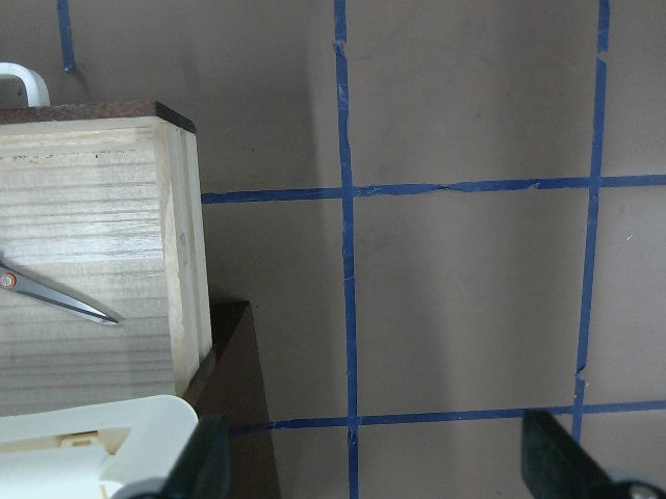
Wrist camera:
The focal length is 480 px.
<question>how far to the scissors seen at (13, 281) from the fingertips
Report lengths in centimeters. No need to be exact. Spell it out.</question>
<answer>thirty centimetres</answer>
